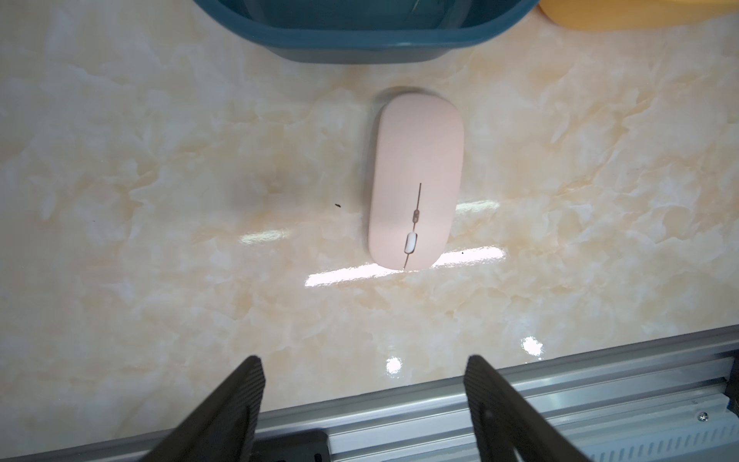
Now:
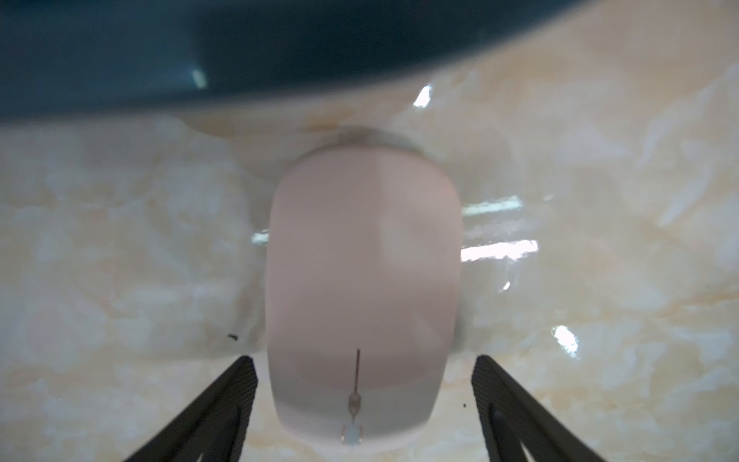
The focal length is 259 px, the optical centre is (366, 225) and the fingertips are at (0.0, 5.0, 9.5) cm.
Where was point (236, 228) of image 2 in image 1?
[349, 139]
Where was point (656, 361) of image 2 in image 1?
[558, 222]
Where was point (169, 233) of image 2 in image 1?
[313, 140]
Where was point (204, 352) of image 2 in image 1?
[320, 216]
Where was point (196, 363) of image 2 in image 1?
[314, 223]
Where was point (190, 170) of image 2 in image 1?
[330, 106]
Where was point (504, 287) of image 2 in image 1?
[481, 175]
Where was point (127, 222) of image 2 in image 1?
[293, 133]
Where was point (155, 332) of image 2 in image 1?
[294, 202]
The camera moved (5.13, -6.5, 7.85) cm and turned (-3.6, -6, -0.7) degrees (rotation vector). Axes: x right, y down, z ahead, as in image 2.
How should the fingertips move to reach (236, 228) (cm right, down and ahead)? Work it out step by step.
Same point in image 1: (349, 139)
Lens distortion: small
Without the rotation = (349, 139) rotated by (3.6, 6, 0.7) degrees = (377, 121)
Disparity in x = 377 - 236 = 141 px
Pixels from centre = 377 - 366 = 11 px
Depth = (focal length × move right - pixels from centre × move ahead) / disparity = (259 × 5.13 - 11 × 7.85) / 141 = (1328.67 - 86.35) / 141 = 1242.32 / 141 = 8.8 cm
Right of the camera = (x - centre x) × depth / focal length = (236 - 366) × 8.8 / 259 = -4.4 cm
Down from the camera = (y - centre y) × depth / focal length = (228 - 225) × 8.8 / 259 = 0.1 cm
Offset = (right, down, depth) - fingertips = (-4.4, 0.1, 8.8) - (0.0, 5.0, 9.5) = (-4.4, -4.9, -0.7) cm
Between the fingers? no
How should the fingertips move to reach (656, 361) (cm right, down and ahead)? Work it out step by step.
Same point in image 1: (558, 222)
Lens distortion: small
Without the rotation = (558, 222) rotated by (3.6, 6, 0.7) degrees = (604, 207)
Disparity in y = 207 - 361 = -154 px
Pixels from centre = 207 - 225 = -18 px
Depth = (focal length × move down - pixels from centre × move ahead) / disparity = (259 × (-6.5) - (-18) × 7.85) / (-154) = (-1683.5 - (-141.3)) / (-154) = -1542.2 / (-154) = 10.0 cm
Right of the camera ≈ 11.2 cm
Down from the camera ≈ 4.9 cm
Offset = (right, down, depth) - fingertips = (11.2, 4.9, 10.0) - (0.0, 5.0, 9.5) = (11.2, -0.1, 0.5) cm
Between the fingers? no
